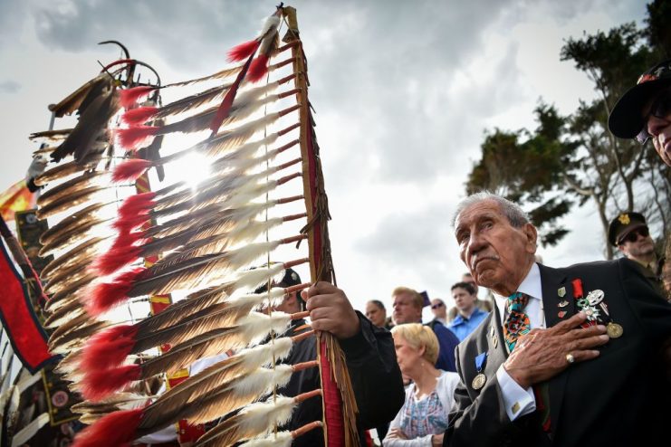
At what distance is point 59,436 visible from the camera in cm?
452

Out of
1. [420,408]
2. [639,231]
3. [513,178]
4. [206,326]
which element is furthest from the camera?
[513,178]

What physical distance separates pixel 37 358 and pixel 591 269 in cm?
502

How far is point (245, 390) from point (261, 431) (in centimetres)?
15

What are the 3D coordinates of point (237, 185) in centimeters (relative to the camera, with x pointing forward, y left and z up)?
(171, 40, 15)

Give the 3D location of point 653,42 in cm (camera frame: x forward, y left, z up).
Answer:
(1463, -1108, 633)

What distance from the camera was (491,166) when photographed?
20859 mm

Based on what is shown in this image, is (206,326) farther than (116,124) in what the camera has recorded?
No

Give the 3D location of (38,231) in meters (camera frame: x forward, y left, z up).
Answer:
(4.80, 3.39, -0.09)

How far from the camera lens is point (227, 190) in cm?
171

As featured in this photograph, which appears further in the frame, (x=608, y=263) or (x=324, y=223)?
(x=608, y=263)

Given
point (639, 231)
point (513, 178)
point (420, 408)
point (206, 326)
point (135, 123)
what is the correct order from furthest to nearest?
1. point (513, 178)
2. point (639, 231)
3. point (420, 408)
4. point (135, 123)
5. point (206, 326)

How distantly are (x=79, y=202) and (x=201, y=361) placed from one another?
1.74 metres

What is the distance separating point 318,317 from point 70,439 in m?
4.54

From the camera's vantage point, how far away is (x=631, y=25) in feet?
53.3

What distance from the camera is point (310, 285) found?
5.38ft

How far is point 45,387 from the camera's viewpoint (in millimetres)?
4438

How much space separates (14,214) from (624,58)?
751 inches

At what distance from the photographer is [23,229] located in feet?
15.6

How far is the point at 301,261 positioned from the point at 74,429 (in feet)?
15.4

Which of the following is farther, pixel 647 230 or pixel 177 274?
pixel 647 230

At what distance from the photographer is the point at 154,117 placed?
5.95 feet

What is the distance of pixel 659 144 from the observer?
6.81 feet
